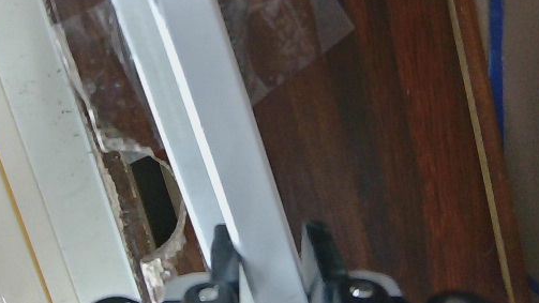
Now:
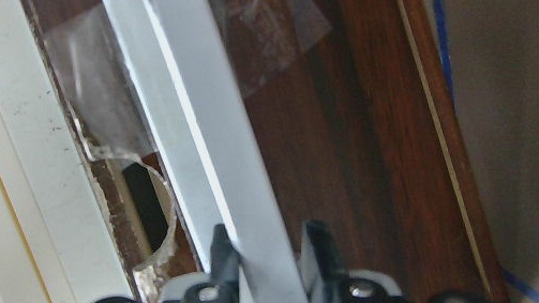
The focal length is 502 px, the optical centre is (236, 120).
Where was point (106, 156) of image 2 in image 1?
[119, 149]
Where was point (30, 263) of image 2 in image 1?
[30, 257]
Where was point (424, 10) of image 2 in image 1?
[475, 4]
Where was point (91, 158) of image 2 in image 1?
[104, 149]
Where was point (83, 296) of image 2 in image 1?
[85, 294]
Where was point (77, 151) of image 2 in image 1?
[88, 138]
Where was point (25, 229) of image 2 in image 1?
[25, 220]
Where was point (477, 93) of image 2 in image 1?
[526, 99]
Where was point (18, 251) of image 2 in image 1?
[17, 243]
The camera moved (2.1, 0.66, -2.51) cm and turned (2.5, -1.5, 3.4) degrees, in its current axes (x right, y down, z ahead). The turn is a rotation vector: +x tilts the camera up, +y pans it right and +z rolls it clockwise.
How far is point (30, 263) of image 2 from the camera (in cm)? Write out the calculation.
Match in image 1: (30, 257)
Lens distortion: small
With the camera's turn undone = (30, 257) rotated by (-2.5, 1.5, -3.4) degrees = (52, 291)
Shift in y = 291 - 263 = 28 px
Pixels from centre = 291 - 120 = 171 px
Depth = (focal length × move down - pixels from centre × move ahead) / shift = (502 × 0.66 - 171 × (-2.51)) / 28 = (331.32 - (-429.21)) / 28 = 760.53 / 28 = 27.2 cm
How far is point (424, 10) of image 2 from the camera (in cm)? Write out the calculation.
Match in image 1: (475, 4)
Lens distortion: small
With the camera's turn undone = (475, 4) rotated by (-2.5, 1.5, -3.4) degrees = (482, 11)
Shift in x = 482 - 424 = 58 px
Pixels from centre = 482 - 236 = 246 px
Depth = (focal length × move right - pixels from centre × move ahead) / shift = (502 × 2.1 - 246 × (-2.51)) / 58 = (1054.2 - (-617.46)) / 58 = 1671.66 / 58 = 28.8 cm
